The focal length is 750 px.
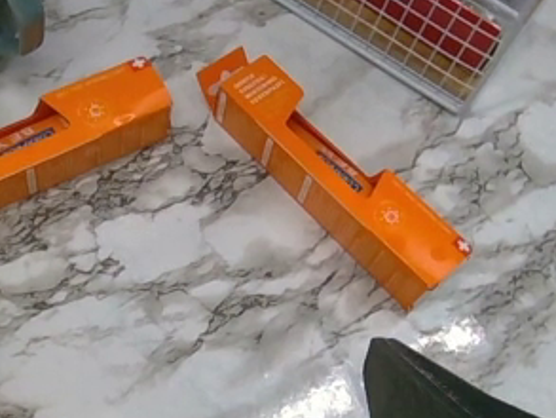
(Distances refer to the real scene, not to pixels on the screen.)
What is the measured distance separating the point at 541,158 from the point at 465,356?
14.4 cm

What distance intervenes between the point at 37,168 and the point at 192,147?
9.5 cm

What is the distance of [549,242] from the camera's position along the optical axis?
0.445 m

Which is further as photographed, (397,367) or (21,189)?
(21,189)

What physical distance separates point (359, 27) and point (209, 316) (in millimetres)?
214

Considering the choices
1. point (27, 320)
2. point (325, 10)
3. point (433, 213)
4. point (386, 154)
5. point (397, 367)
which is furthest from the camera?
point (325, 10)

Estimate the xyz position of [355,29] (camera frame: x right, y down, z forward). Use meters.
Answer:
(0.047, -0.112, 0.485)

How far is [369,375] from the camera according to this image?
0.147 metres

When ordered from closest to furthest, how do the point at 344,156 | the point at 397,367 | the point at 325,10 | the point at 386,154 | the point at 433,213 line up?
the point at 397,367
the point at 433,213
the point at 344,156
the point at 386,154
the point at 325,10

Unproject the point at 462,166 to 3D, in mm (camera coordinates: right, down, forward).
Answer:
(108, -24, 460)

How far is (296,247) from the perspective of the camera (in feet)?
1.345

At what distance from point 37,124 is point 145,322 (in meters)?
0.121

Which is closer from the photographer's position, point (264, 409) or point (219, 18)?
point (264, 409)

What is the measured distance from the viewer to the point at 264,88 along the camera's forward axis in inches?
16.40

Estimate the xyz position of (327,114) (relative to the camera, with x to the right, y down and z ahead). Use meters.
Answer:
(0.028, -0.056, 0.459)

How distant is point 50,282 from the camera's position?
371 millimetres

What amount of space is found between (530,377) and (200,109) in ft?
0.768

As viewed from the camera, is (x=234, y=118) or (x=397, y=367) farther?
(x=234, y=118)

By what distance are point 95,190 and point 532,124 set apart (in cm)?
27.3

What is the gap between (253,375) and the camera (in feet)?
1.210

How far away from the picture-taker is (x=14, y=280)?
367mm

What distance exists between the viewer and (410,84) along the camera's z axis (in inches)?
18.83

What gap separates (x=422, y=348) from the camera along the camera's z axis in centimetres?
39.5
